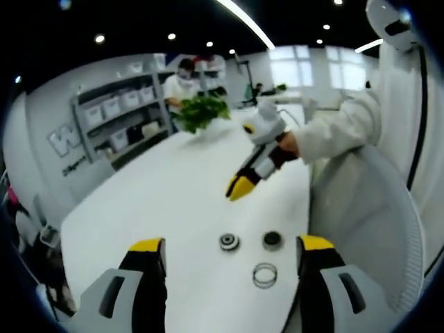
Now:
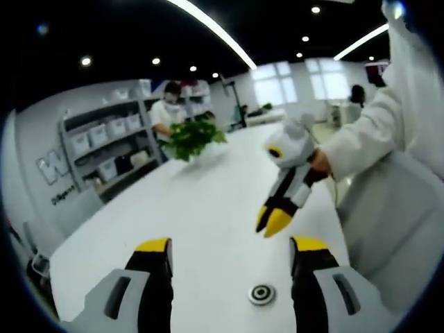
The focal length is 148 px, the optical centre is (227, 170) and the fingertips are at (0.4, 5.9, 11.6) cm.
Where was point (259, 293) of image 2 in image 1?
[226, 240]
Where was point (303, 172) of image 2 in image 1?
[269, 148]
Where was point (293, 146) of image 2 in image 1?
[264, 125]
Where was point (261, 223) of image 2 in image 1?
[230, 189]
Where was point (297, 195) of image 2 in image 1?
[260, 167]
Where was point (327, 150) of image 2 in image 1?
[297, 134]
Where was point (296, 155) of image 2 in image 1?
[266, 134]
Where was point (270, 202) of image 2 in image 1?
[241, 172]
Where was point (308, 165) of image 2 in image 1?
[275, 143]
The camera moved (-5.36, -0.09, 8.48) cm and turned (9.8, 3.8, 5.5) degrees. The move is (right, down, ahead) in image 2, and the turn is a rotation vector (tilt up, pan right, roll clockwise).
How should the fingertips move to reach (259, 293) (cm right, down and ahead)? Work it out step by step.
Match in image 1: (226, 240)
Lens distortion: too large to triangulate
Estimated depth ≈ 16.7 cm
Right of the camera ≈ 5.0 cm
Down from the camera ≈ 19.1 cm
Offset = (right, down, depth) − fingertips = (5.0, 19.1, 16.7) − (0.4, 5.9, 11.6) = (4.6, 13.2, 5.1) cm
Between the fingers? no
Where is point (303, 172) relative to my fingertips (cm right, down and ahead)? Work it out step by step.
Match in image 1: (269, 148)
Lens distortion: too large to triangulate
Estimated depth ≈ 20.7 cm
Right of the camera ≈ 11.8 cm
Down from the camera ≈ 0.3 cm
Offset = (right, down, depth) − fingertips = (11.8, 0.3, 20.7) − (0.4, 5.9, 11.6) = (11.4, -5.6, 9.1) cm
Between the fingers? no
